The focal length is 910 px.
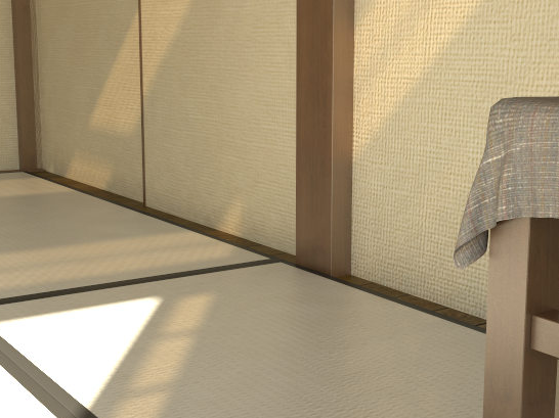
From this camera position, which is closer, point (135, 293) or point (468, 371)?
point (468, 371)

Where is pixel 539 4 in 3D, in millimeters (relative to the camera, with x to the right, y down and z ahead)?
(590, -466, 2025)

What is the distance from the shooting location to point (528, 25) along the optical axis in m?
2.06

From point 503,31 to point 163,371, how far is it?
3.62 feet

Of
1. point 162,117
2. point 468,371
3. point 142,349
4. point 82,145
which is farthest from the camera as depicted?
point 82,145

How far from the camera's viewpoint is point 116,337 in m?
2.12

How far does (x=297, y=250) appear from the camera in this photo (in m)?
2.83

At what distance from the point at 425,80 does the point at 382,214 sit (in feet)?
1.38

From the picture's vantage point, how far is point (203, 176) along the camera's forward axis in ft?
11.4

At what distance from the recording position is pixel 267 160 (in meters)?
3.08

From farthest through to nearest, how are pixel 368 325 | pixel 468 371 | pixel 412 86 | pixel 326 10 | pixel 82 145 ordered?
pixel 82 145 → pixel 326 10 → pixel 412 86 → pixel 368 325 → pixel 468 371

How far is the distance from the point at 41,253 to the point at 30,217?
0.69 meters

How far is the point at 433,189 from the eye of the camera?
2385 mm

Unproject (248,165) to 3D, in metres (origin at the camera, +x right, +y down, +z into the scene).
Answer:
(-0.11, -0.15, 3.19)

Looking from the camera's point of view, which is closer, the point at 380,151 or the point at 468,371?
the point at 468,371

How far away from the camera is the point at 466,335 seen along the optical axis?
6.91 ft

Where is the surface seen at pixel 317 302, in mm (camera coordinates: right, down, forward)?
(102, 246, 2403)

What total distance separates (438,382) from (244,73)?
1.64 metres

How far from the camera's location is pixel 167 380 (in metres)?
1.84

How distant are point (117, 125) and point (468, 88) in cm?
229

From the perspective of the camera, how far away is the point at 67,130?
15.5ft

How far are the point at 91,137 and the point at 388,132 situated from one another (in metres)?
2.29

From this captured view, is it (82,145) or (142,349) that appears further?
(82,145)
